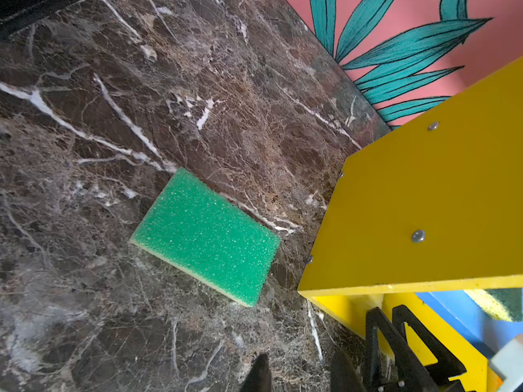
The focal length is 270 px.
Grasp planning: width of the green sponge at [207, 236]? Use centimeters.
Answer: I'd put it at 6.7 cm.
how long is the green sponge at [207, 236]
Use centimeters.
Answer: Estimated 11.3 cm.
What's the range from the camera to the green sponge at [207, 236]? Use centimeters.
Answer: Somewhere near 23.5 cm.
